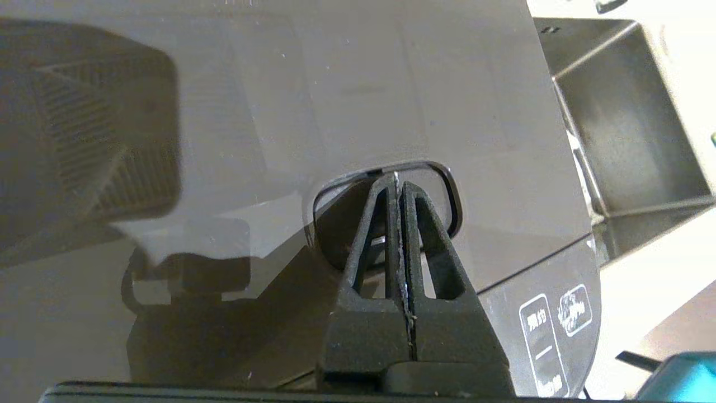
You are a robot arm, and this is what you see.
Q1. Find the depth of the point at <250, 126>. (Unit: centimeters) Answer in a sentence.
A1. From the lens, the point at <250, 126> is about 13.9 cm away.

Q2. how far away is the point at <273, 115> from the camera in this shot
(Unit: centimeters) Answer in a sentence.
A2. The depth of the point at <273, 115> is 14.1 cm.

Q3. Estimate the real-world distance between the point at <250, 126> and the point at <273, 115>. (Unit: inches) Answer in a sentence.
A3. In the real scene, the point at <250, 126> and the point at <273, 115> are separated by 0.4 in, point to point.

